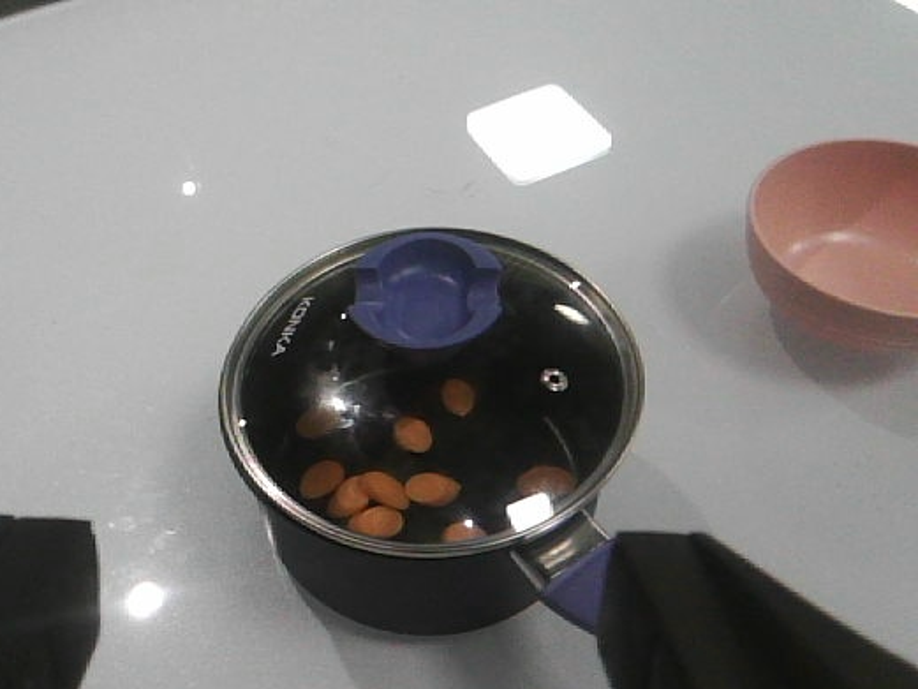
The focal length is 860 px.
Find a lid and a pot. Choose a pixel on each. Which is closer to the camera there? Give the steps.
Lid: at (434, 414), depth ≈ 39.4 cm
Pot: at (399, 571), depth ≈ 32.9 cm
Depths: 32.9 < 39.4
Closer: pot
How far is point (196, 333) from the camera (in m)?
0.51
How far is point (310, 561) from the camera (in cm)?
36.3
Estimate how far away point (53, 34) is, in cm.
75.0
